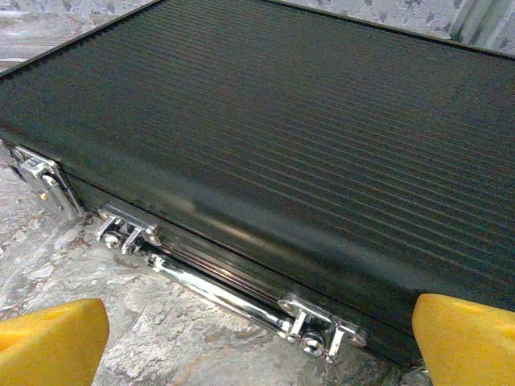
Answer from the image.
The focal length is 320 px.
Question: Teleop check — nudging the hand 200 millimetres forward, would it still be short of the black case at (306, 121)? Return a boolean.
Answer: False

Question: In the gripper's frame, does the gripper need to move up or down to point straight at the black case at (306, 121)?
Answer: up

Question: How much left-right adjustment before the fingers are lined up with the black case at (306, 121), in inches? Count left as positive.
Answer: -0.8

